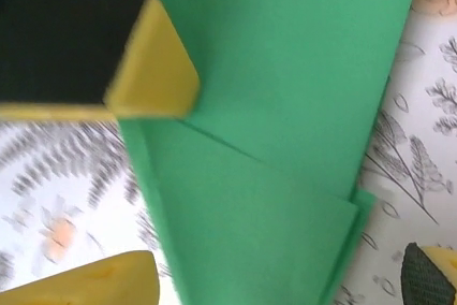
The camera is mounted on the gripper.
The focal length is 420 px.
fingertip plane to the green paper located at (x=288, y=6) = 91mm
the green paper located at (x=288, y=6) in-plane TCP correction = 3mm to the right / 39mm up
